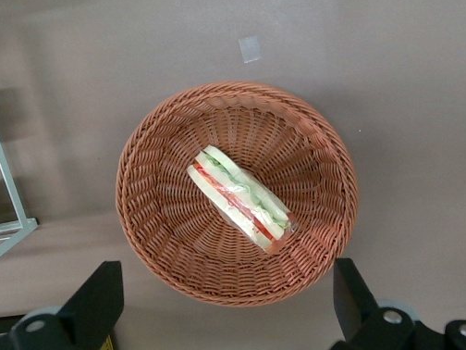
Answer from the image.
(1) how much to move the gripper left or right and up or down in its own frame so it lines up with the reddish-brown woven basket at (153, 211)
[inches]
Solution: 4.7 in left, 4.1 in down.
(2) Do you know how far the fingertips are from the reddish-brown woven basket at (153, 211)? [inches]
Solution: About 13.6 in.
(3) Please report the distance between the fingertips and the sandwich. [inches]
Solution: About 9.3 in.
